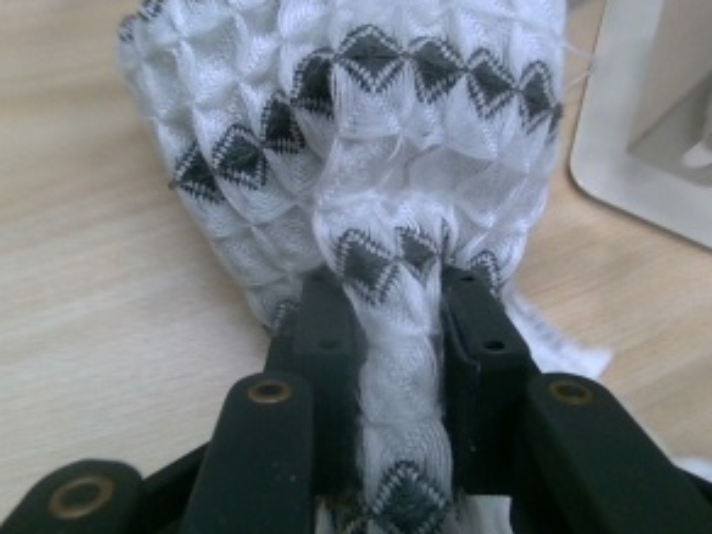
Could you estimate how far point (42, 267) is from the camera?
About 4.8 in
Estimate the distance between the camera and point (398, 330).
About 3.3 in
I'd like to know the distance between point (318, 98) and point (25, 145).
About 3.7 in
How far into the scene is point (662, 67), counting from the camera?
About 5.7 in
In three-dimensional space, how far apart are point (42, 267) and point (74, 49)?
About 2.6 in
